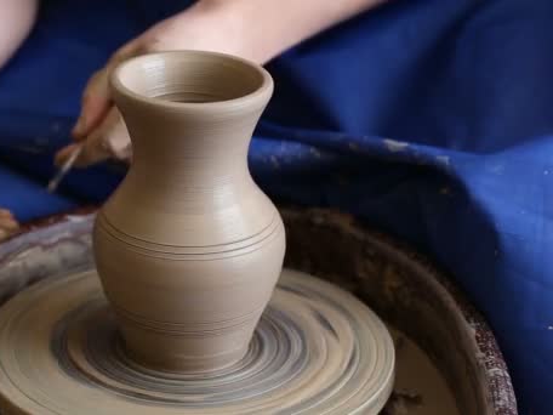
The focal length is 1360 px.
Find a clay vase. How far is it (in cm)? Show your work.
Location: (188, 214)
Edge pixels: (186, 371), (191, 51)
Apparent size = sqrt((191 - 186)^2 + (371 - 51)^2) = 320 px
Actual size ≈ 22.0 cm
Depth = focal length * actual size / apparent size = 1360 * 22.0 / 320 = 93.5 cm
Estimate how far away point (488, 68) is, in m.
1.13
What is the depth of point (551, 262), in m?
0.99
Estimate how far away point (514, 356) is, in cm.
100.5
